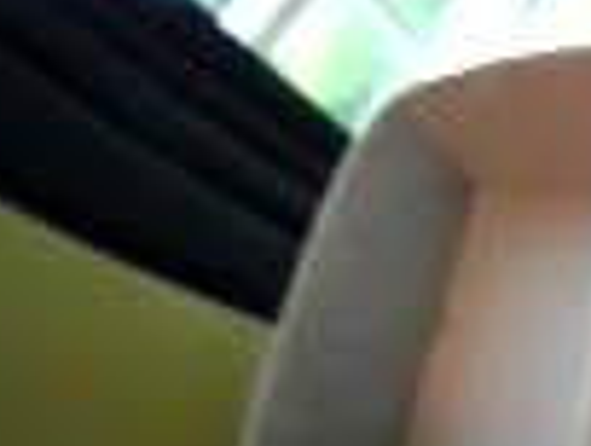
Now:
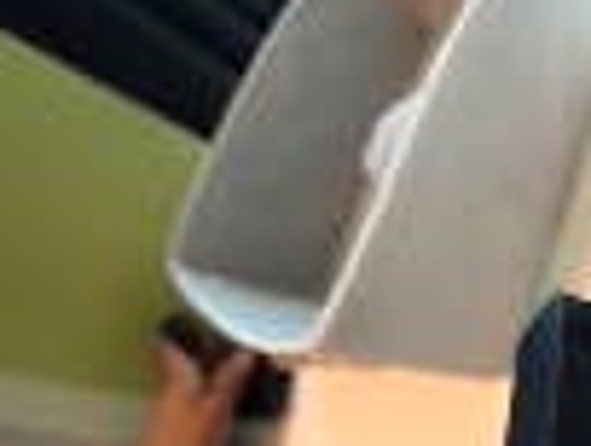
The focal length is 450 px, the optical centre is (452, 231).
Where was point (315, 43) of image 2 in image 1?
[371, 212]
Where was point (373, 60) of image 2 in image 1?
[424, 224]
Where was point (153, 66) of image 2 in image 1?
[167, 214]
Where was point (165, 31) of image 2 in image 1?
[177, 176]
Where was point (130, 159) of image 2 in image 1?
[162, 337]
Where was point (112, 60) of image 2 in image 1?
[122, 210]
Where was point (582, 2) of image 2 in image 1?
out of view
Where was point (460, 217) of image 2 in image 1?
out of view
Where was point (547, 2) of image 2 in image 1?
out of view
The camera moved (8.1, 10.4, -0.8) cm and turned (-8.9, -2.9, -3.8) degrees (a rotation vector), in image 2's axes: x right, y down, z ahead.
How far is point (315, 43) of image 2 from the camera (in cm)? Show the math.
Same point in image 1: (371, 212)
Lens distortion: too large to triangulate
Depth ≈ 40.8 cm
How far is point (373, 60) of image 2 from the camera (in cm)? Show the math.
Same point in image 1: (424, 224)
Lens distortion: too large to triangulate
Depth ≈ 45.5 cm
